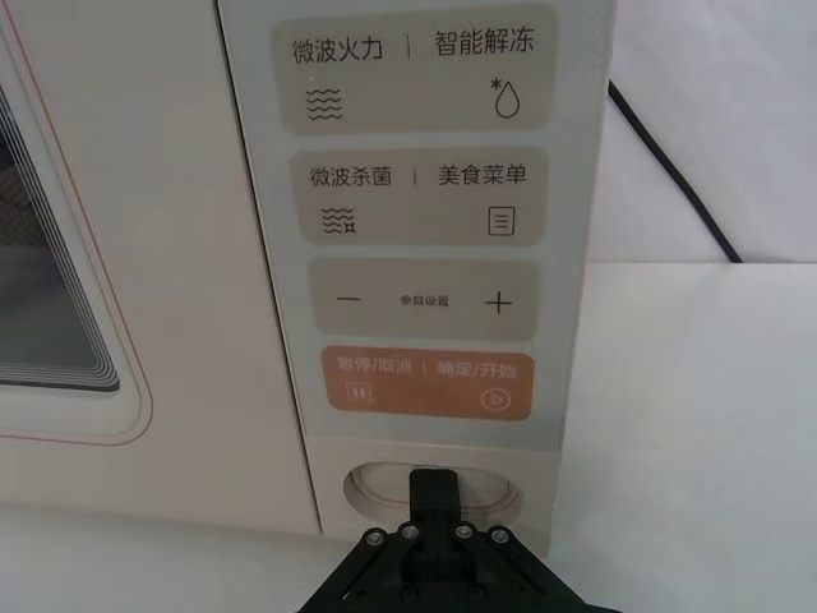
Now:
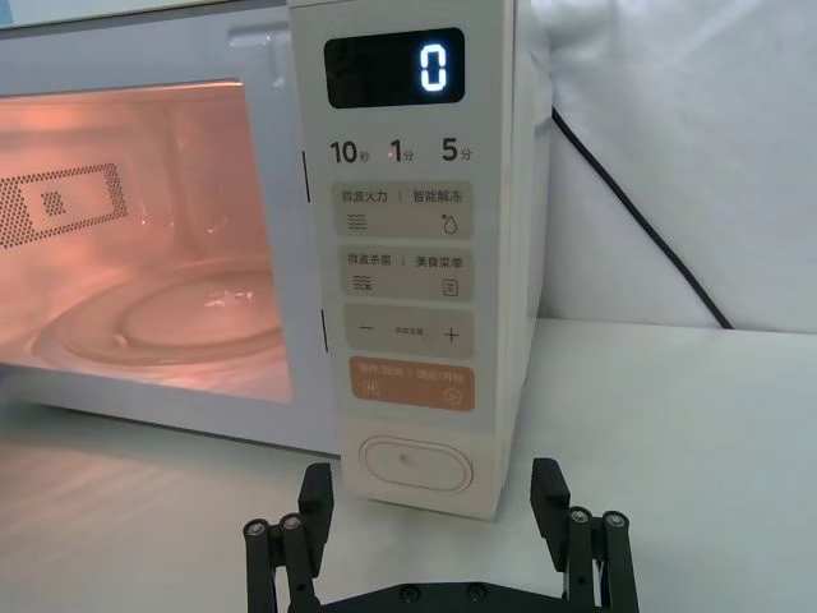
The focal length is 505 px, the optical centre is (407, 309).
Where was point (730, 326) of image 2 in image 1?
[740, 259]
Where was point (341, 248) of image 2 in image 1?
[297, 158]
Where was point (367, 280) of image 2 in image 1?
[347, 215]
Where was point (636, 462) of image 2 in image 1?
[691, 441]
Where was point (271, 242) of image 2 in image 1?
[164, 155]
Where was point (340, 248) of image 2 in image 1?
[295, 158]
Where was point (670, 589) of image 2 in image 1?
out of view
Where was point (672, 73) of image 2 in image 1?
out of view
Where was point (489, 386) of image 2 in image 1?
[558, 380]
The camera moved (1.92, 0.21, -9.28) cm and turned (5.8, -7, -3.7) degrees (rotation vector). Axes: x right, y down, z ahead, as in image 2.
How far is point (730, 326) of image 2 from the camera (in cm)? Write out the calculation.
Same point in image 1: (740, 259)
Lens distortion: small
With the camera's turn undone = (740, 259) rotated by (-5.8, 7, 3.7) degrees = (837, 334)
Disparity in x = 837 − 730 = 107 px
Pixels from centre = 837 − 407 = 430 px
Depth = (focal length × move right − pixels from centre × move ahead) / disparity = (505 × 1.92 − 430 × (-9.28)) / 107 = (969.6 − (-3990.4)) / 107 = 4960 / 107 = 46.4 cm
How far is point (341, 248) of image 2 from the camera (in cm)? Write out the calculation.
Same point in image 1: (297, 158)
Lens distortion: small
With the camera's turn undone = (297, 158) rotated by (-5.8, 7, 3.7) degrees = (370, 210)
Disparity in y = 210 − 248 = -38 px
Pixels from centre = 210 − 309 = -99 px
Depth = (focal length × move down − pixels from centre × move ahead) / disparity = (505 × 0.21 − (-99) × (-9.28)) / (-38) = (106.05 − 918.72) / (-38) = -812.67 / (-38) = 21.4 cm
